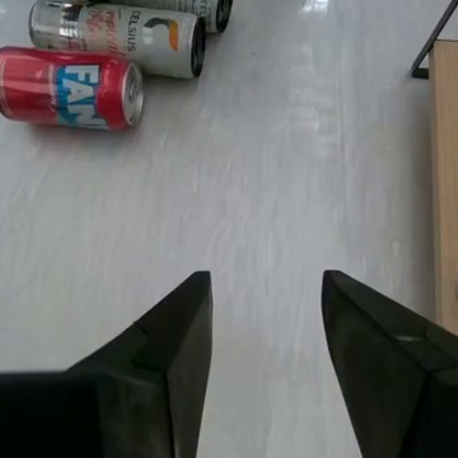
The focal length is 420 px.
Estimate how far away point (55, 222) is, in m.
0.387
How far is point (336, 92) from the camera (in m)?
0.409
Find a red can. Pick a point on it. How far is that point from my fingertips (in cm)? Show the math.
Where the fingertips would meet: at (268, 300), depth ≈ 10.9 cm
Red can: at (75, 89), depth ≈ 34.0 cm
Ahead = object depth - fingertip depth = 34.0 - 10.9 = 23.1 cm
Right of the fingertips ≈ -13.6 cm
Down from the fingertips ≈ -13.4 cm
Distance = √(ahead² + right² + down²) = √(23.1² + (-13.6)² + (-13.4)²) = 30.0 cm
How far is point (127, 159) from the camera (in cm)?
40.0
